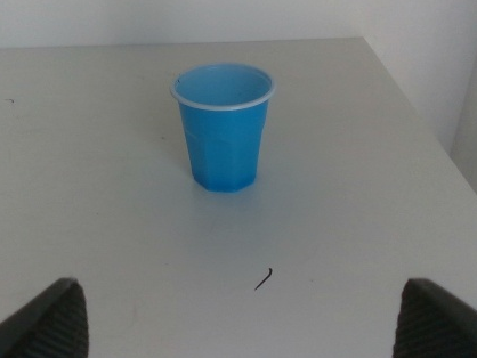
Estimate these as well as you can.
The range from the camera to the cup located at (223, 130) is 339mm.
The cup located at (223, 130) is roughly 58mm across.
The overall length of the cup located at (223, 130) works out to 95mm.
